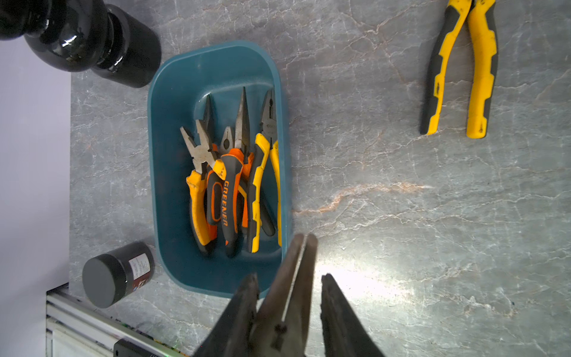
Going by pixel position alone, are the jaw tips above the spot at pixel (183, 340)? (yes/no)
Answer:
yes
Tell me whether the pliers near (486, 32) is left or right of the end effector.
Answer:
right
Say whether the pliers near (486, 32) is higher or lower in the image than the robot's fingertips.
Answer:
higher
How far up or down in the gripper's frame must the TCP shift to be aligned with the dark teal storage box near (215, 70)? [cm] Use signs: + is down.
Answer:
-8.4
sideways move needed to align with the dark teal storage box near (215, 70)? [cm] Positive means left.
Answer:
+8.8
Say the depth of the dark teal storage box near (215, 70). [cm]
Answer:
24.0
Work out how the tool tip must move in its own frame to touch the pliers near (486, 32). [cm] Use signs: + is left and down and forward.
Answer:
[-17.9, -11.3, +15.3]
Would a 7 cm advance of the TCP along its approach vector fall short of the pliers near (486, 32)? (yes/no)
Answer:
yes
